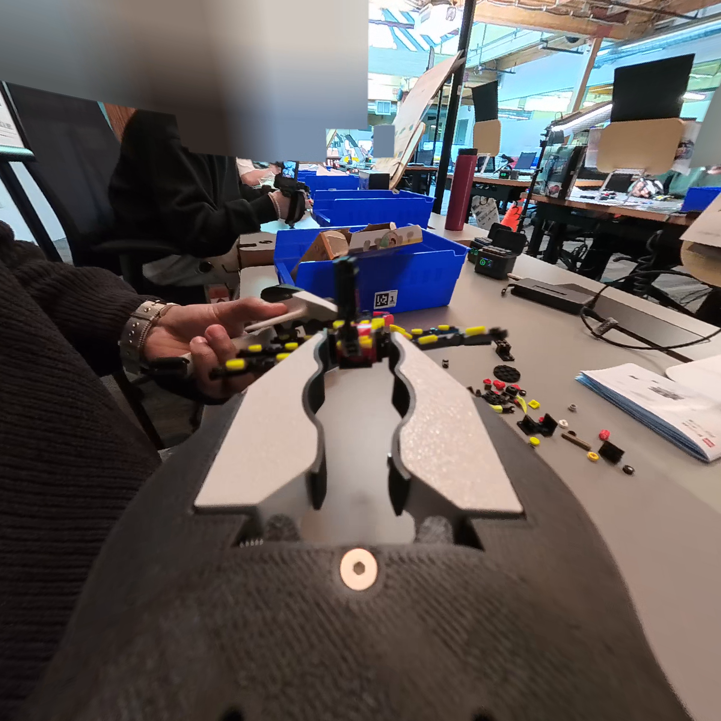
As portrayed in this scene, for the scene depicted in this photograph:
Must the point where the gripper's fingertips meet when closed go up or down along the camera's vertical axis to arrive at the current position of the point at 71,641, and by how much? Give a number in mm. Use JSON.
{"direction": "down", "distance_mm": 56}

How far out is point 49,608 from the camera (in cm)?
14.5

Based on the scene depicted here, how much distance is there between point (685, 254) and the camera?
13.65 inches

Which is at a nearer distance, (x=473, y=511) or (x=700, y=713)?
(x=473, y=511)

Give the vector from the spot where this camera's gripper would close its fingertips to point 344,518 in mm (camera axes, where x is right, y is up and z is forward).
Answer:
(-12, -135, 78)

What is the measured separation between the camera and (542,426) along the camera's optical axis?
30.8 centimetres

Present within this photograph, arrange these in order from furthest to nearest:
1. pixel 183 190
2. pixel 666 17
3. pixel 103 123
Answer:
pixel 666 17
pixel 103 123
pixel 183 190

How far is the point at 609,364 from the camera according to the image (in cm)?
40.7

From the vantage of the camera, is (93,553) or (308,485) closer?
(308,485)

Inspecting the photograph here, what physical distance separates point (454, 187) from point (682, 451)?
2.882ft

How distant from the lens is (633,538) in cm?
22.1

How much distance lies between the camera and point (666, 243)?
1.391 metres

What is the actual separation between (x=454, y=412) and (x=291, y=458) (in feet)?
0.153

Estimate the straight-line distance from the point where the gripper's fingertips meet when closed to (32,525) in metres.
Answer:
0.194

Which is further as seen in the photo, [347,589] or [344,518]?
[344,518]

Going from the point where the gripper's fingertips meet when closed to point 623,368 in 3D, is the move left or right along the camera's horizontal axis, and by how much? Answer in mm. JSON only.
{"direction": "right", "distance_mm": 346}

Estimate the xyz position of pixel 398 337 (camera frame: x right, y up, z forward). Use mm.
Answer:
(16, 10, 126)

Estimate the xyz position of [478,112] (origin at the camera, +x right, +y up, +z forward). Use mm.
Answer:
(943, 1976, 2407)

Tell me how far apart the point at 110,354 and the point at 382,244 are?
1.094ft

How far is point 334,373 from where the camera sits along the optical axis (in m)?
0.380

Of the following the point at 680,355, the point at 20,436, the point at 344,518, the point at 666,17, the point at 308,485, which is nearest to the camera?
the point at 308,485

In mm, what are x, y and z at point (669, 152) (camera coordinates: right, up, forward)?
(1457, 982, 1427)

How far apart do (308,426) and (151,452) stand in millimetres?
229

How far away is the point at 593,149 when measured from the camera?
1694mm

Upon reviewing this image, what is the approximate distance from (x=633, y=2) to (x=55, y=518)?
8525mm

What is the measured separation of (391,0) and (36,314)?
7.221 meters

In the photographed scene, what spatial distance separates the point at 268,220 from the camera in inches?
34.28
